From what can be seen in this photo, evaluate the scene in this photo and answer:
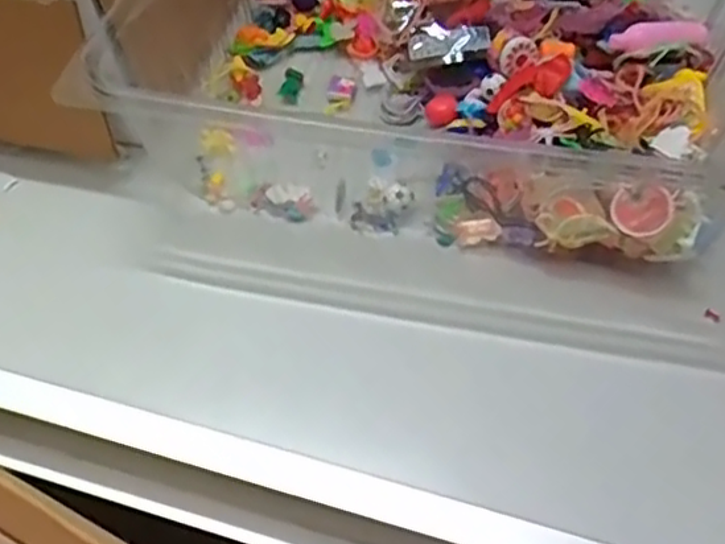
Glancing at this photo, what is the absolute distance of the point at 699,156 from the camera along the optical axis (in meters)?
0.566

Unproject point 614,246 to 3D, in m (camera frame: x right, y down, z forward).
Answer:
(0.172, -0.018, 0.530)

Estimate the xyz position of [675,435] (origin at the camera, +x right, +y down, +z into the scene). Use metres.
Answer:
(0.196, 0.102, 0.488)

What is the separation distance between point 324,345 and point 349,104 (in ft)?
0.747

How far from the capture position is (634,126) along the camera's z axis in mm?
581

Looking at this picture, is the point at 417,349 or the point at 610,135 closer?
the point at 417,349

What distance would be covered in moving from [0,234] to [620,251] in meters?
0.441

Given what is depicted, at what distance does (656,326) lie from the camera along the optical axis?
52.3cm

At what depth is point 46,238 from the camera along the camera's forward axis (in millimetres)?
554

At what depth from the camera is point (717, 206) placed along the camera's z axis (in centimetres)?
52.9

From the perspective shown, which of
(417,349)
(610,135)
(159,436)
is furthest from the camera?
(610,135)

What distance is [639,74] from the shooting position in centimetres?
61.2

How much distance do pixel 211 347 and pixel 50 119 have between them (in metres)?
0.222

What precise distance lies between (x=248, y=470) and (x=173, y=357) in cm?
12.2

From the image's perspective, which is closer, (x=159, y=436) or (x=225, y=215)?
(x=159, y=436)

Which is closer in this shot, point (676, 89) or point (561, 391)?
point (561, 391)

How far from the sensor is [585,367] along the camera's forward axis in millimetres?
506

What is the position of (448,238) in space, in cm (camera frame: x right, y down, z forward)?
(6.2, -2.5, 55.8)

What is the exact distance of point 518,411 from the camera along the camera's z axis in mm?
509

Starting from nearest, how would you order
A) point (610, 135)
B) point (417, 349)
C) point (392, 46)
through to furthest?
point (417, 349) → point (610, 135) → point (392, 46)

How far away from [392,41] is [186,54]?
176mm

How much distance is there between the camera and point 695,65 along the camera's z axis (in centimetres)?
63.7

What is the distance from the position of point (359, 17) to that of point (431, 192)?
0.204 m
